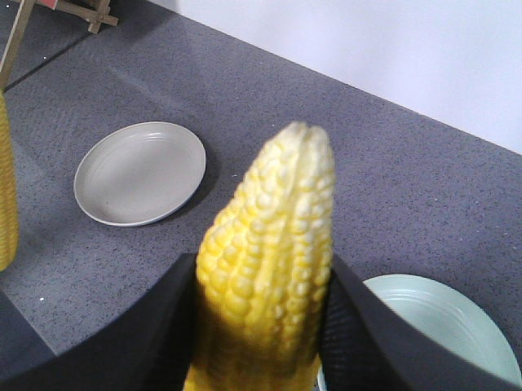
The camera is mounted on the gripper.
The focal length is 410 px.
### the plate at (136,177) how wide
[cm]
20.5

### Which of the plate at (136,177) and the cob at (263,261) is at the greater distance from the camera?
plate

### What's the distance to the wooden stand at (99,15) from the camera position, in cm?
92.9

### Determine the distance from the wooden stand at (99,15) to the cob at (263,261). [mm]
996

